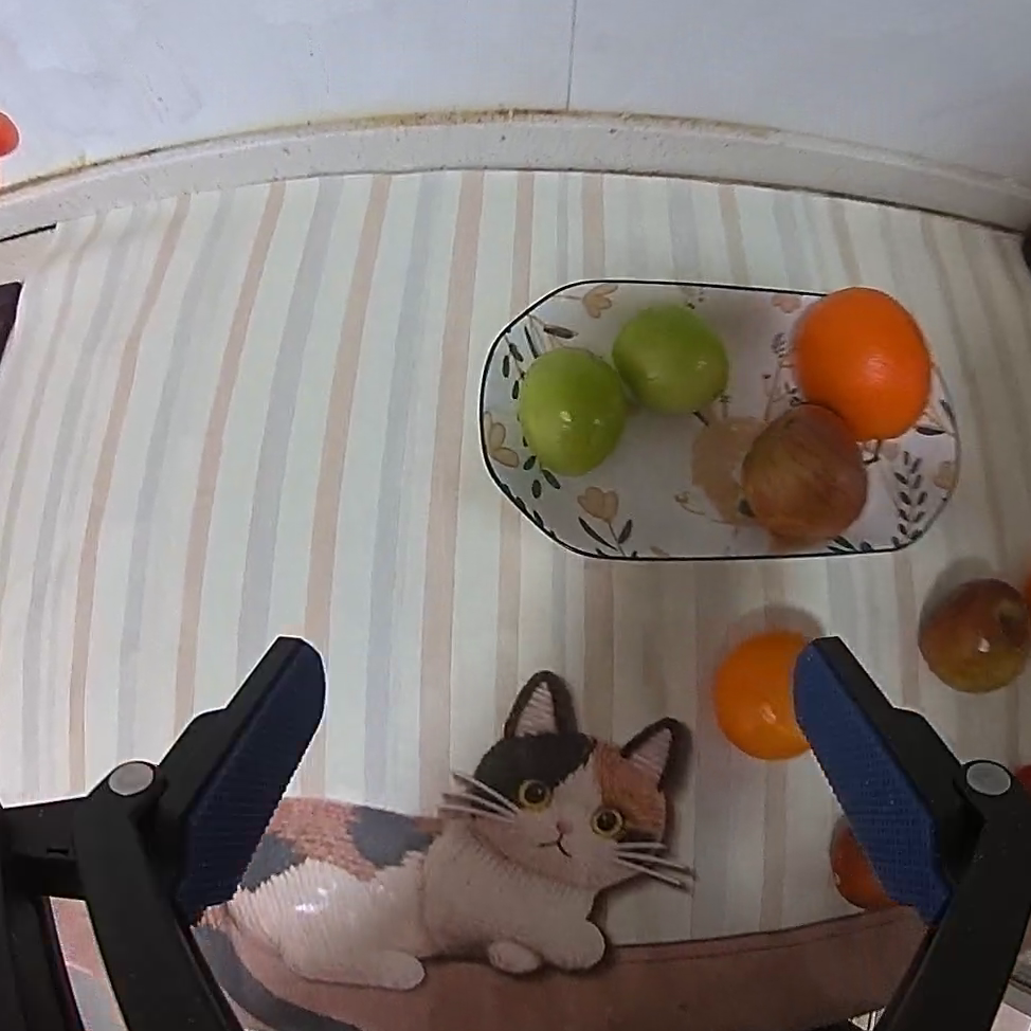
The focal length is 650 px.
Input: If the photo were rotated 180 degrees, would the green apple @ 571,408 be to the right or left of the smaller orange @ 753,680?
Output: Right.
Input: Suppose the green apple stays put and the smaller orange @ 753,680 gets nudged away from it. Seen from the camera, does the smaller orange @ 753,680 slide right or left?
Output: Right.
